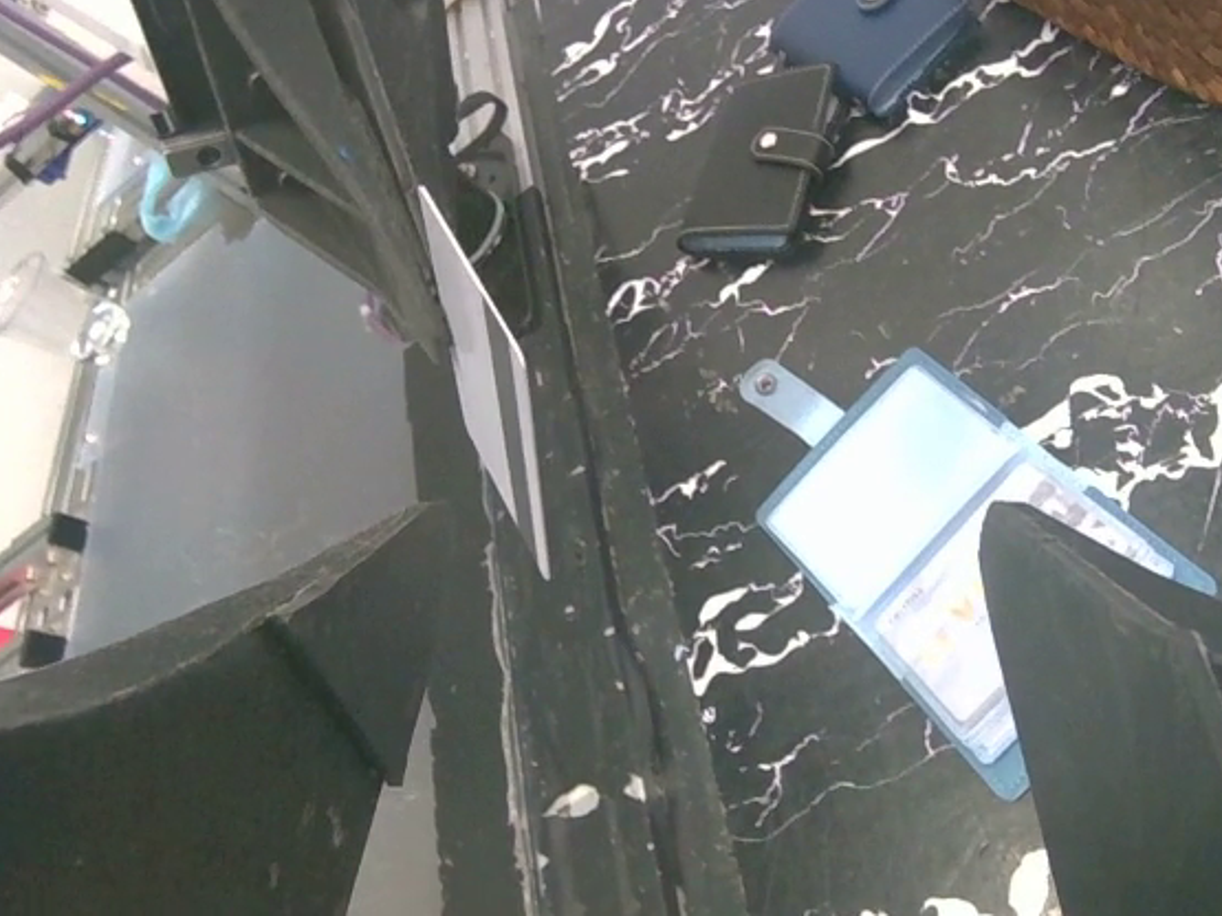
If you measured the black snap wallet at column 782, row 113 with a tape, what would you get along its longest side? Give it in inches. 4.4 in end to end.
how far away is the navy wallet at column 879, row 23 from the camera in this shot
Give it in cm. Somewhere near 50.5 cm.
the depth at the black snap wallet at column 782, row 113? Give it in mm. 511 mm from the camera.
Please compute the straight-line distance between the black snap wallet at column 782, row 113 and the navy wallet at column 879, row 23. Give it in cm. Looks like 6.9 cm.
